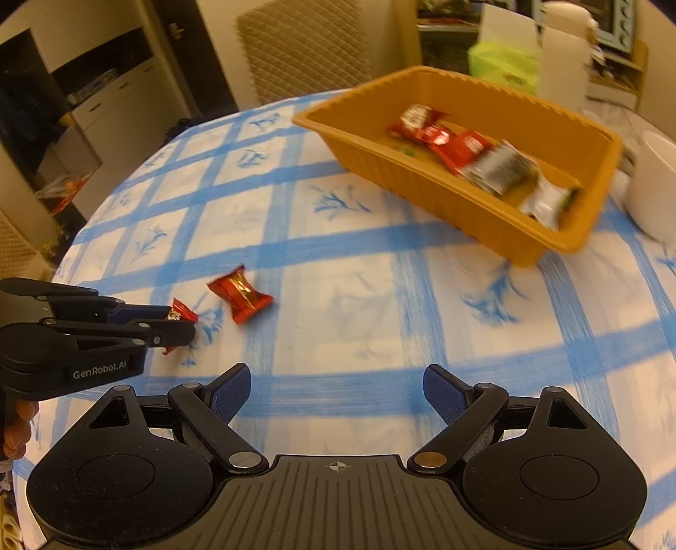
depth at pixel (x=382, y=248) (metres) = 0.242
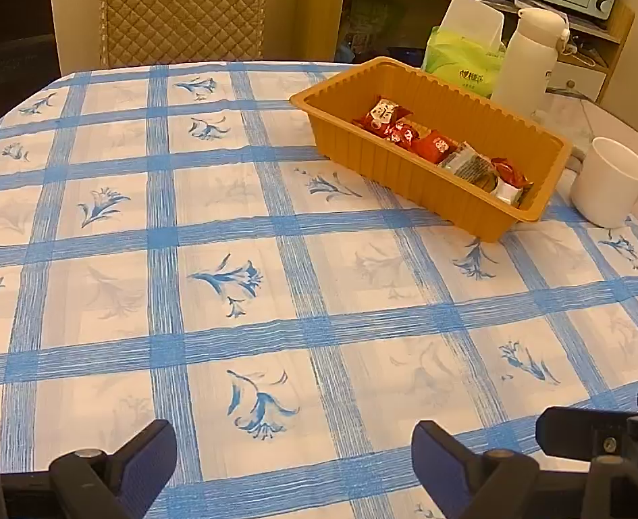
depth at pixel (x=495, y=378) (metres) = 0.367
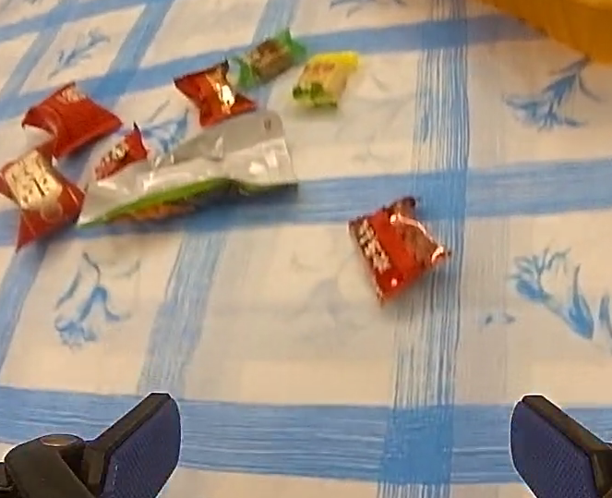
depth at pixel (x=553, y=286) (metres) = 0.256
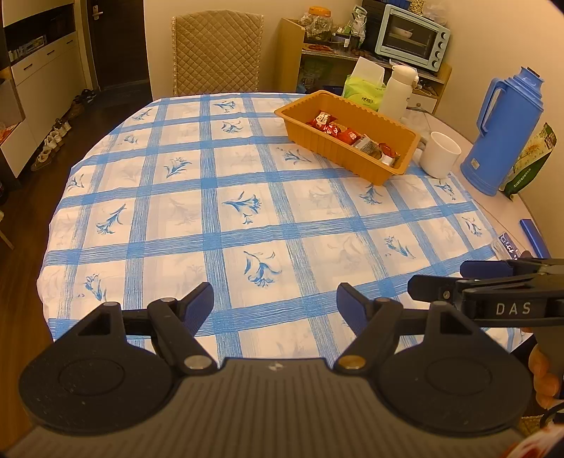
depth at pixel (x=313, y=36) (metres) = 1.040
